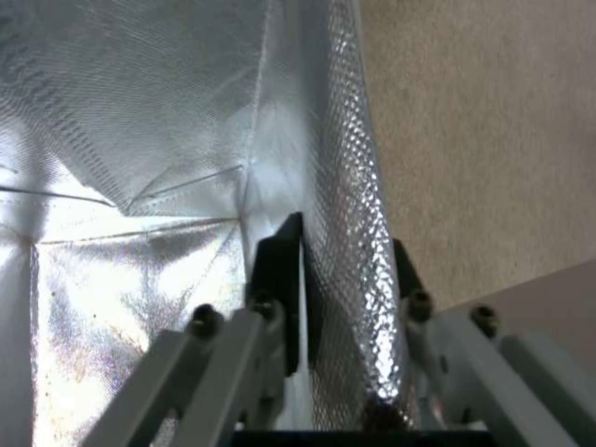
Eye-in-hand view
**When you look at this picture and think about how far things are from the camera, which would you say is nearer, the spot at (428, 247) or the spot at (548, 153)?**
The spot at (428, 247)

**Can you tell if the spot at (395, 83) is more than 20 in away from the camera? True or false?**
False

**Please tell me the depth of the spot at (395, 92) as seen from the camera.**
16.9 in

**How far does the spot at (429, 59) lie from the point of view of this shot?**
18.3 in

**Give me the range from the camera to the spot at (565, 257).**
17.4 in

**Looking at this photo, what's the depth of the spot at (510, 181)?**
17.4 in

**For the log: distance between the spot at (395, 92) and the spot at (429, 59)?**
3.5 in

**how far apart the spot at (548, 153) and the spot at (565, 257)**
5.1 in

